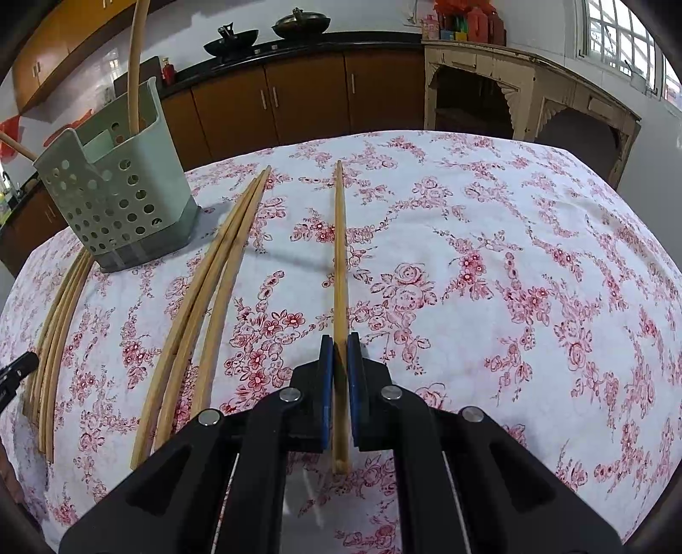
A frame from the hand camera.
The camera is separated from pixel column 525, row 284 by 145 mm.
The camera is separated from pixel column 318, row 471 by 91 mm.
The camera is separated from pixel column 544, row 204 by 205 mm.
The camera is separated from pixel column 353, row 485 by 86 mm.
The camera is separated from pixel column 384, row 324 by 138 mm.
